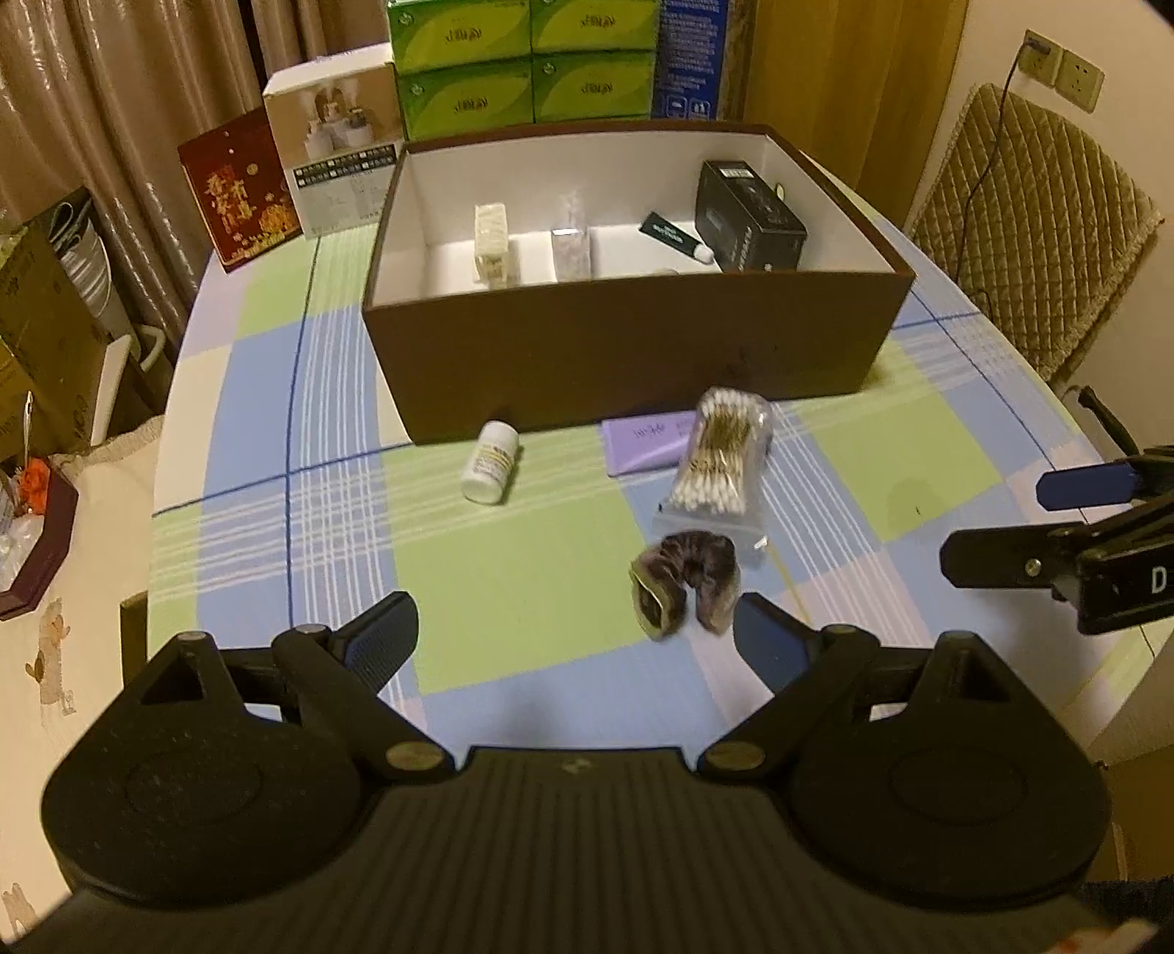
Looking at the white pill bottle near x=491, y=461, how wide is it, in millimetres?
approx. 30 mm
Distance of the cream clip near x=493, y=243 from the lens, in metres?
approx. 0.419 m
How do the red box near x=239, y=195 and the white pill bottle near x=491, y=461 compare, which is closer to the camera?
the white pill bottle
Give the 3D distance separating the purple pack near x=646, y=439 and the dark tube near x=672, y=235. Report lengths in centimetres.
approx. 24.4 cm
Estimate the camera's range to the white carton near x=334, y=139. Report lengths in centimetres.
approx. 43.5 cm
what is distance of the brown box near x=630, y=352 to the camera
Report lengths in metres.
approx. 0.321 m
